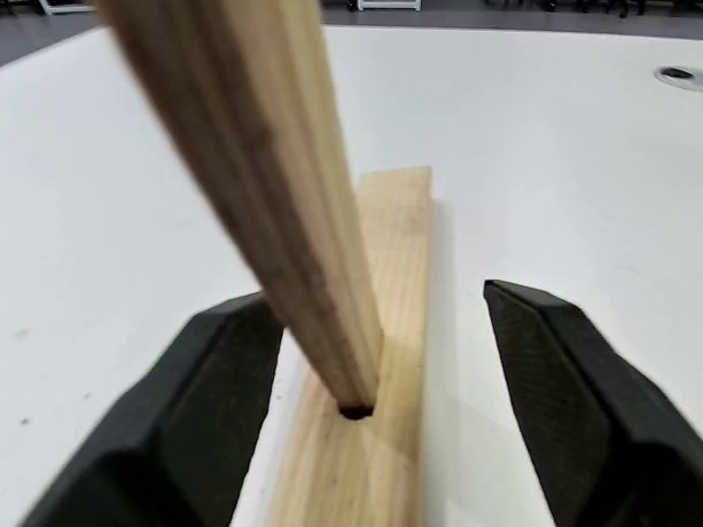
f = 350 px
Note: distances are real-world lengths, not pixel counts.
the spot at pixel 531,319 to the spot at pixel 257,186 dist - 0.058m
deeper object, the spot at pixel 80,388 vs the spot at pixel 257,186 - the spot at pixel 80,388
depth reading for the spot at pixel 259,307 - 0.081m
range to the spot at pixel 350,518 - 0.079m
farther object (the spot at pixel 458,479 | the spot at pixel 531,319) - the spot at pixel 458,479
